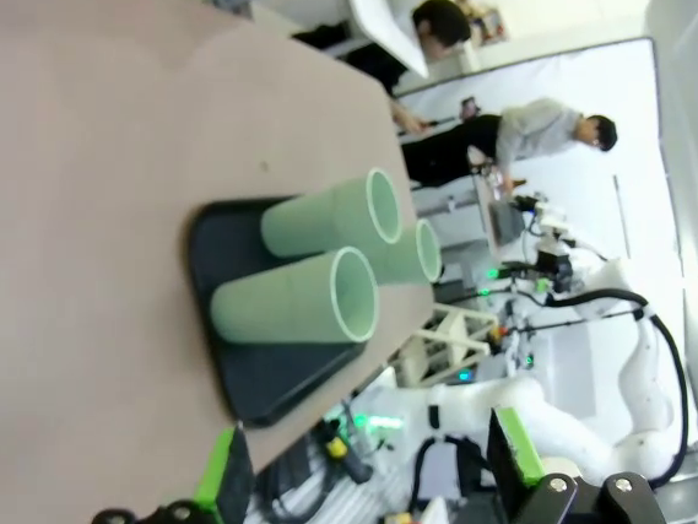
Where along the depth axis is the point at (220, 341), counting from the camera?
It's 18.3 inches away.
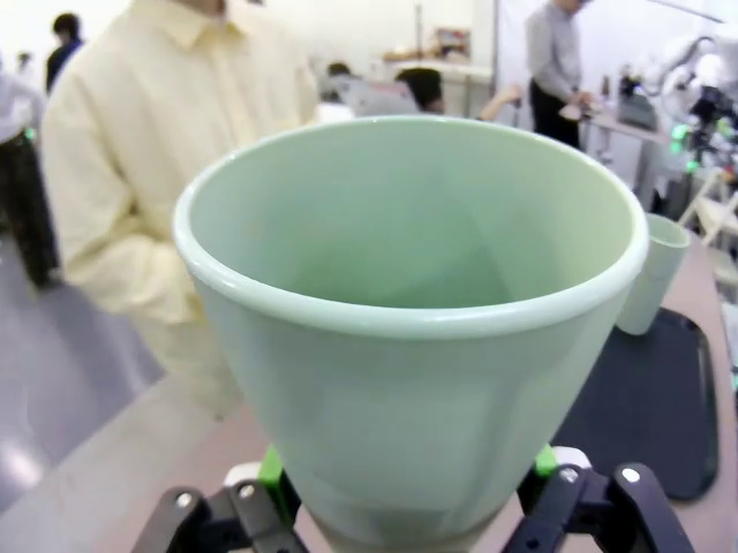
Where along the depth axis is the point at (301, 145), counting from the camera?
It's 3.9 inches away.
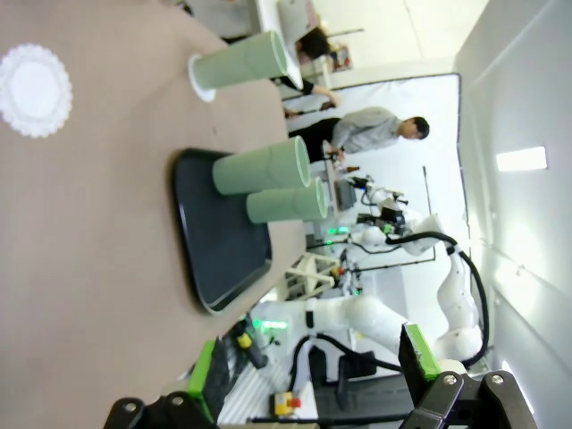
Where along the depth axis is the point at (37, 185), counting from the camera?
It's 9.1 inches away.
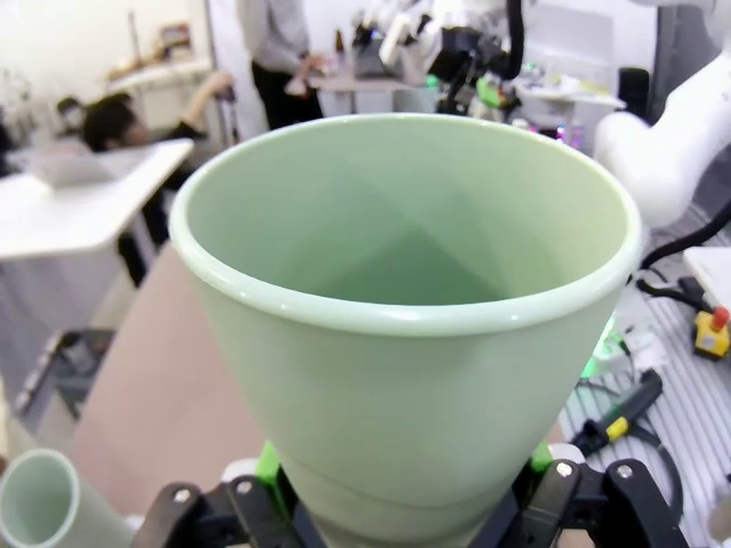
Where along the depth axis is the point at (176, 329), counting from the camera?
It's 22.1 inches away.
